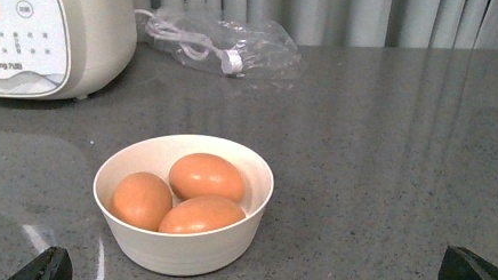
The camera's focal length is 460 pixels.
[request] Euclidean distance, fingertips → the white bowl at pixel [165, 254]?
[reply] 0.176m
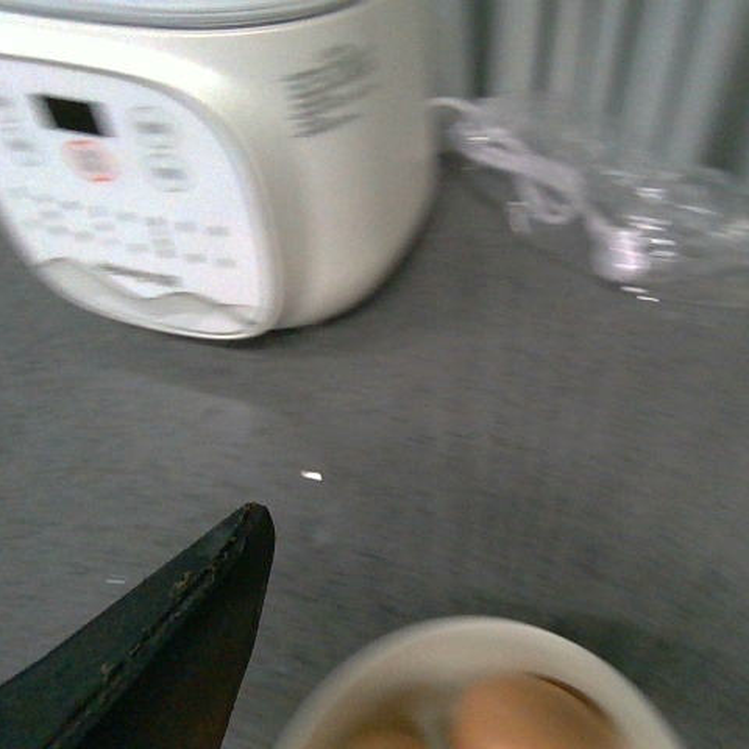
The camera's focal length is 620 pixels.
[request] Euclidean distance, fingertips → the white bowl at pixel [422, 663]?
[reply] 0.125m
